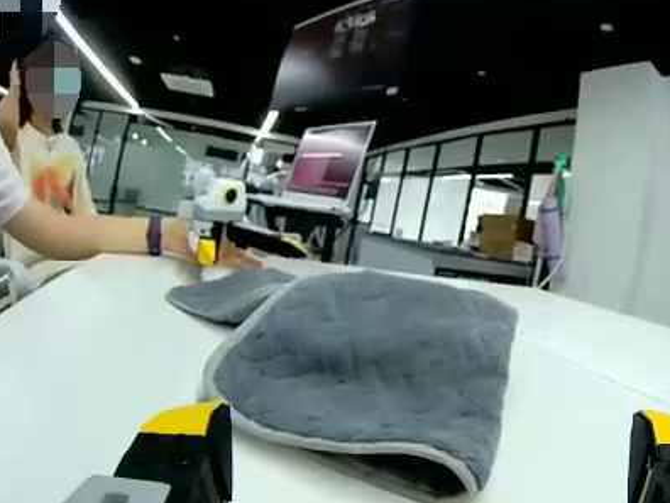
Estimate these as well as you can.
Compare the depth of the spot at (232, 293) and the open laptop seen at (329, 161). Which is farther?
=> The open laptop seen at (329, 161).
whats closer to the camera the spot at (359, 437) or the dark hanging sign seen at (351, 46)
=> The spot at (359, 437).
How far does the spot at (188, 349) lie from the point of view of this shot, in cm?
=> 24.6 centimetres.
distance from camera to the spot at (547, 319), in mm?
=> 568 millimetres.
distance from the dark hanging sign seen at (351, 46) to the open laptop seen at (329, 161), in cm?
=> 34.0 centimetres.
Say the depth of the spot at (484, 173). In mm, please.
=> 4360 millimetres.
